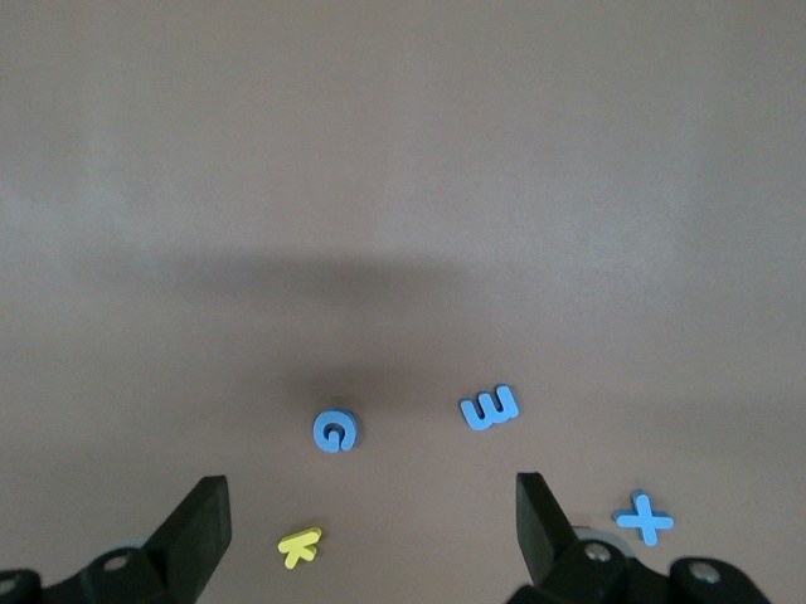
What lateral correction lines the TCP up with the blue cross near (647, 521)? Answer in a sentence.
The horizontal offset in the image from the tool tip to the blue cross near (647, 521) is 18 centimetres right.

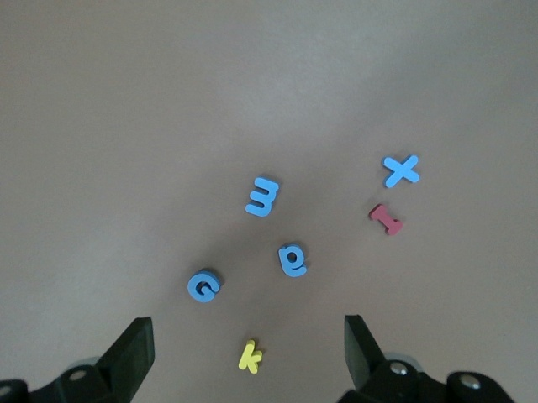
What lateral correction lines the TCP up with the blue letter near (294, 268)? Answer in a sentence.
The horizontal offset in the image from the tool tip to the blue letter near (294, 268) is 4 centimetres right.

